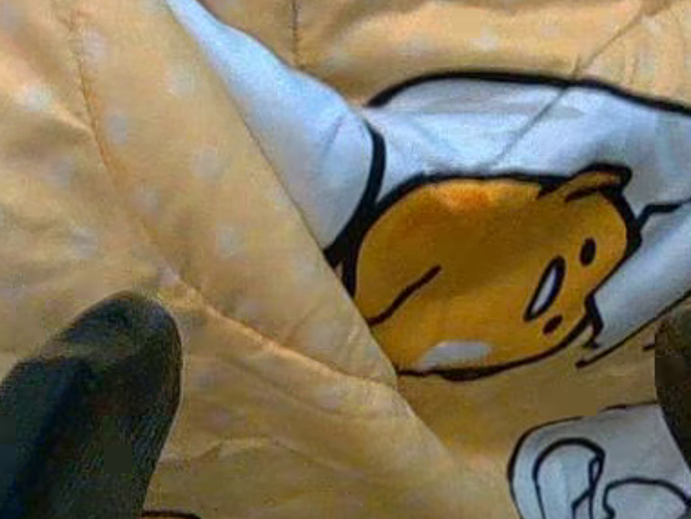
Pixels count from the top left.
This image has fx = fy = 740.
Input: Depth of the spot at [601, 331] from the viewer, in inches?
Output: I'd estimate 13.7 inches.
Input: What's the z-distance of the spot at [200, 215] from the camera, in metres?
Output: About 0.236 metres.
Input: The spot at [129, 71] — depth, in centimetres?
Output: Maybe 22.6 centimetres.
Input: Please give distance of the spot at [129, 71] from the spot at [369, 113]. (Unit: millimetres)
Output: Best guess: 85 millimetres.
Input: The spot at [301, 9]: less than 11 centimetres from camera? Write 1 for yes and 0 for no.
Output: 0
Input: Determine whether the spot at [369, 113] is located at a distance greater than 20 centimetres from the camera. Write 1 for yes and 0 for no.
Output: 1
